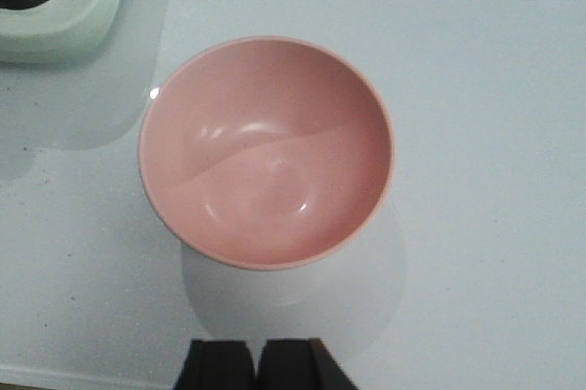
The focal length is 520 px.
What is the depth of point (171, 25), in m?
0.367
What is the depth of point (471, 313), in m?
0.303
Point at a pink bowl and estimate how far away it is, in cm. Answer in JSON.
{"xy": [265, 149], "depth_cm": 32.6}
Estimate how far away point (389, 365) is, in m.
0.296
